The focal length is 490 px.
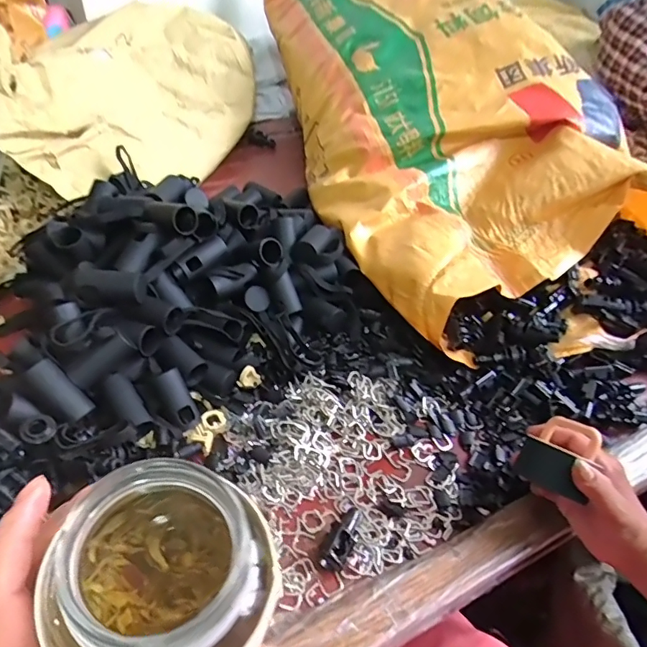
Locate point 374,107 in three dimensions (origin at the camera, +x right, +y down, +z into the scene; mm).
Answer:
(76, -325, 762)

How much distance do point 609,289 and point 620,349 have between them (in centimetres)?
8.0

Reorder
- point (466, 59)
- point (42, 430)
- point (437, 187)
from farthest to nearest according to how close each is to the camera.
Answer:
point (466, 59) > point (437, 187) > point (42, 430)

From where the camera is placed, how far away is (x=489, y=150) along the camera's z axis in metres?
0.719

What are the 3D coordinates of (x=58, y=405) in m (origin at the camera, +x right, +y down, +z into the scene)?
(-0.234, 0.073, 0.417)

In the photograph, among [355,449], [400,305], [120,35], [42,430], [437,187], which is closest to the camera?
[42,430]

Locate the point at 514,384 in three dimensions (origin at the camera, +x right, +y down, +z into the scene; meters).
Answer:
(0.211, 0.069, 0.549)

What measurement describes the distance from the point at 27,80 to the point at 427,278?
23.72 inches

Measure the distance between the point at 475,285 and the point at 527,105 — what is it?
0.338 metres

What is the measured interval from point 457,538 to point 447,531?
0.017m

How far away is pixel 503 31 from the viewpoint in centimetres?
77.3

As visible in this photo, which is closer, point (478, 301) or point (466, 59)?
point (478, 301)

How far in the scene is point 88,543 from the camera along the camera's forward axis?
7.03 inches

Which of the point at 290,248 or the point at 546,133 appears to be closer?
the point at 290,248

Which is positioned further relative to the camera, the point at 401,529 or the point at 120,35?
the point at 120,35

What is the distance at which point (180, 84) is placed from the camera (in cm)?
89.0

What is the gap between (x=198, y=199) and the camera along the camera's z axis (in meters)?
0.605

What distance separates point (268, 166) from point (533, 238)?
486 millimetres

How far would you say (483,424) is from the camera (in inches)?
20.82

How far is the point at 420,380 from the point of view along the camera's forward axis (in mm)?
552

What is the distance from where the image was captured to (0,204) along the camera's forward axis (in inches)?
25.88

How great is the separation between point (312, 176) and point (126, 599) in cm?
67.9

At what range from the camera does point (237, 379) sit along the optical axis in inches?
20.52
